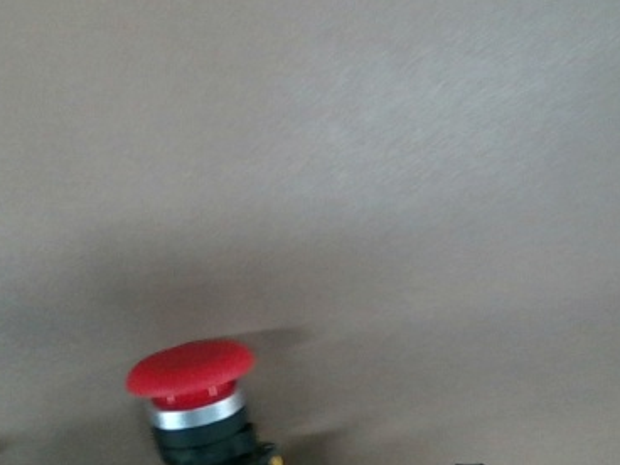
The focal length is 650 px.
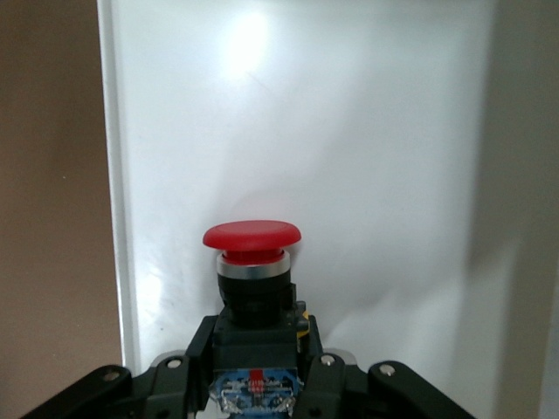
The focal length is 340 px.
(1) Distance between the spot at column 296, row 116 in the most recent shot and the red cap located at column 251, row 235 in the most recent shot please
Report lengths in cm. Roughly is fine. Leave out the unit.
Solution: 7
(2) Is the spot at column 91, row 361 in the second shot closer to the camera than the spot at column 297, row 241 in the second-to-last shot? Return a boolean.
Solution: false
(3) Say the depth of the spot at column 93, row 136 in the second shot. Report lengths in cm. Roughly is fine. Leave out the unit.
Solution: 30
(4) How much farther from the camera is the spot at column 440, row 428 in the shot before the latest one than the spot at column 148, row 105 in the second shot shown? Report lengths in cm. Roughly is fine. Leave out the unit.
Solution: 6
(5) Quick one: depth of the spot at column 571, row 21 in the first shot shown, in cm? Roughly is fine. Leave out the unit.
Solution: 21
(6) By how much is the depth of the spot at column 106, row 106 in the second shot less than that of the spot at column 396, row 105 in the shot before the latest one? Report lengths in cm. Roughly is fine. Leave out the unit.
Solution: 5
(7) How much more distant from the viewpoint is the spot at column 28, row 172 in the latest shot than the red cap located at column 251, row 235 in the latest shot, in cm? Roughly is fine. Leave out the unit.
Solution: 17
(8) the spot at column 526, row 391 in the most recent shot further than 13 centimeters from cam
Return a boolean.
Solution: true
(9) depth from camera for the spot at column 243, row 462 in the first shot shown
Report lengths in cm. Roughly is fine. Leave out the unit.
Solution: 20
